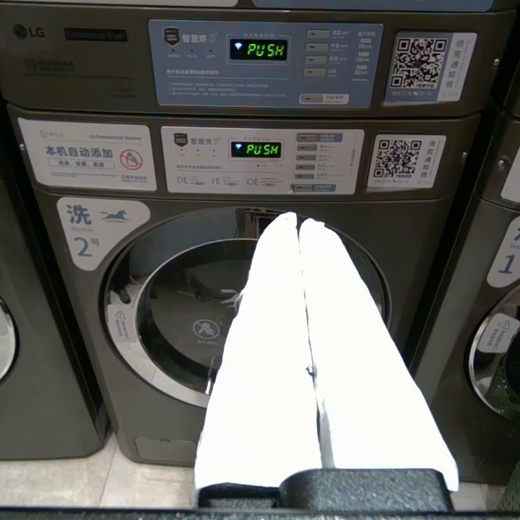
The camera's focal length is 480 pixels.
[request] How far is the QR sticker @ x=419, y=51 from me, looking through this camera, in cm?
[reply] 59.1 cm
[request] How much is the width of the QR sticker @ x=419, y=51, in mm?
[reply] 65 mm
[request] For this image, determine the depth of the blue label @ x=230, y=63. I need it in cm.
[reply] 59.2 cm
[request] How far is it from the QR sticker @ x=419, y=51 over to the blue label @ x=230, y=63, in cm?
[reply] 23.7 cm
